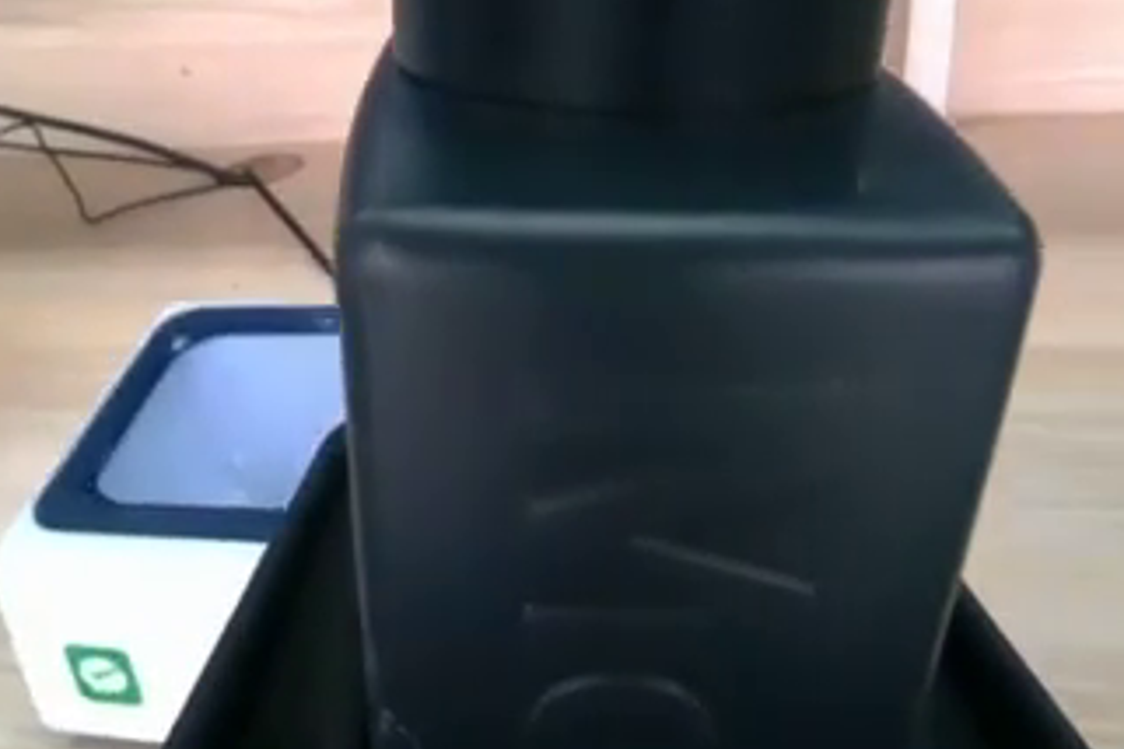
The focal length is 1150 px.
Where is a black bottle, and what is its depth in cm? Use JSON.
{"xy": [691, 246], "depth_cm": 5.5}
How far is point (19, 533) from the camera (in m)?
0.270
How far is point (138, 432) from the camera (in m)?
0.292
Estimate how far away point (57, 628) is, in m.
0.269
